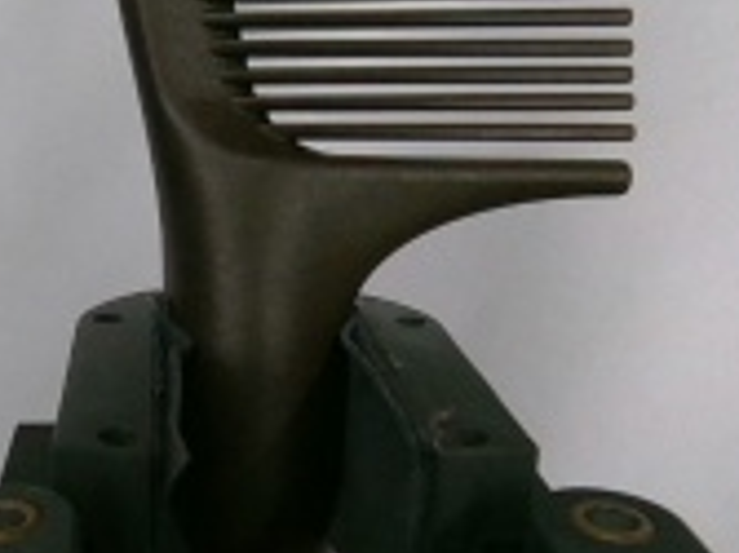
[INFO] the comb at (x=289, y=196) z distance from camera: 9.3 centimeters
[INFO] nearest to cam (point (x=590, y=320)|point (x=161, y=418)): point (x=161, y=418)
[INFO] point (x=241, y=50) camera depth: 9.8 centimeters
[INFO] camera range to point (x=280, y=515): 9.5 centimeters
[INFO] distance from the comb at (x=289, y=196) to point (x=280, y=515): 3.2 centimeters
